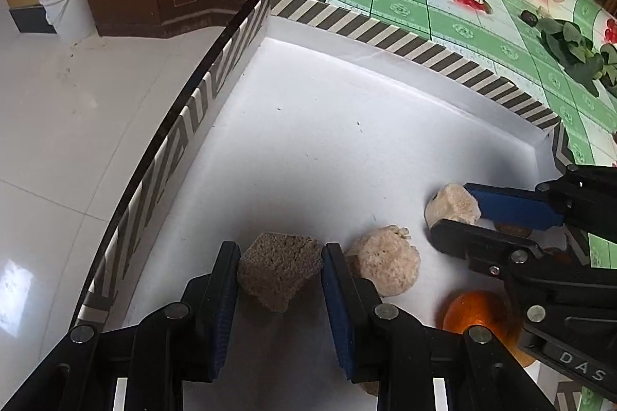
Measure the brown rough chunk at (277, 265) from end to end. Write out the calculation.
Real span: about 2.9 cm
Endpoints: (252, 295), (303, 236)
Span in pixels = sqrt((303 - 252)^2 + (295 - 236)^2) = 78 px
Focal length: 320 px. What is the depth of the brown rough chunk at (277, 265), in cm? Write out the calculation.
Depth = focal length * real span / span in pixels = 320 * 2.9 / 78 = 11.9 cm
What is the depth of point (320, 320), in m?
0.122
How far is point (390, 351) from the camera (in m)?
0.065
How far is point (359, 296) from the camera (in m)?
0.088
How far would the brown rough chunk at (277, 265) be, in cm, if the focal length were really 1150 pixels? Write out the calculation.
Depth = focal length * real span / span in pixels = 1150 * 2.9 / 78 = 42.8 cm
